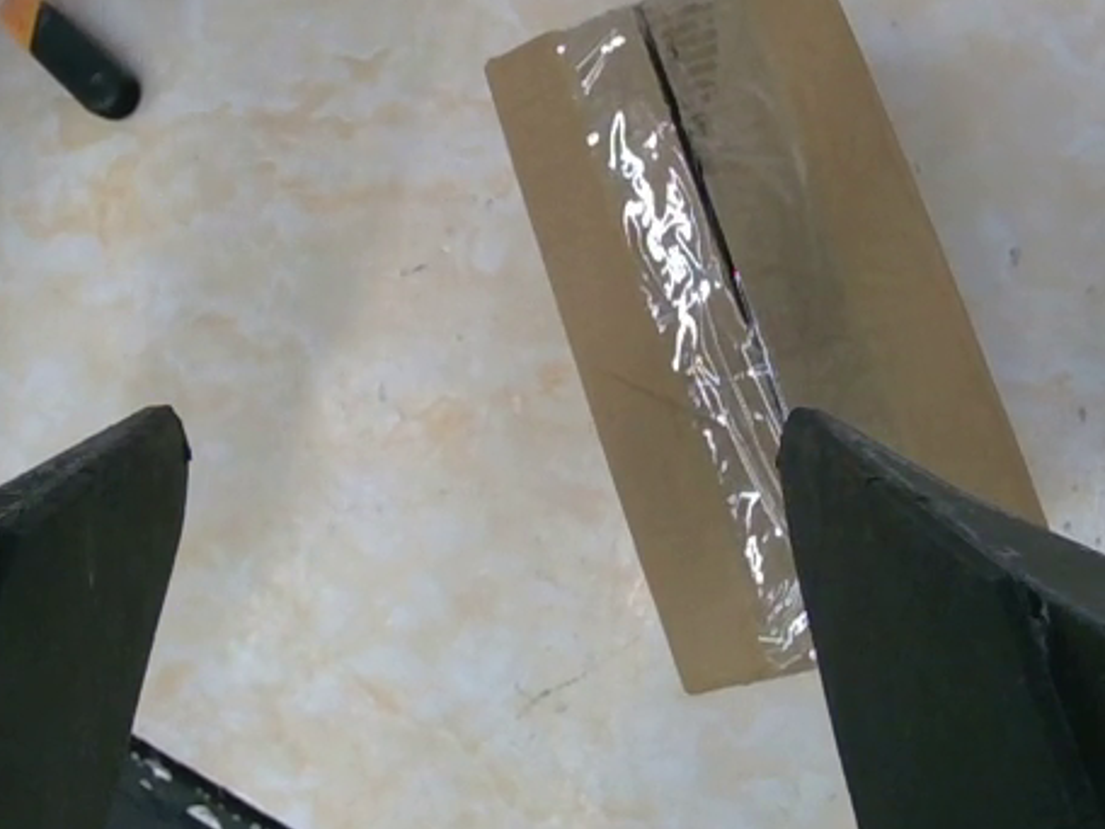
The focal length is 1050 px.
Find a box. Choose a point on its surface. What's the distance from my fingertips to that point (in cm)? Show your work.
Where the fingertips would meet: pixel (481, 428), depth ≈ 14.9 cm
Box: pixel (754, 294), depth ≈ 26.0 cm
Forward = object depth − fingertip depth = 26.0 − 14.9 = 11.1 cm
Right of the fingertips ≈ 6.5 cm
Down from the fingertips ≈ -1.8 cm
Distance = √(forward² + right² + down²) = √(11.1² + 6.5² + (-1.8)²) = 13.0 cm
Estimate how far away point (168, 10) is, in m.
0.48
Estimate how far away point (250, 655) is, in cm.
43.6
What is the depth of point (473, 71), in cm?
43.1
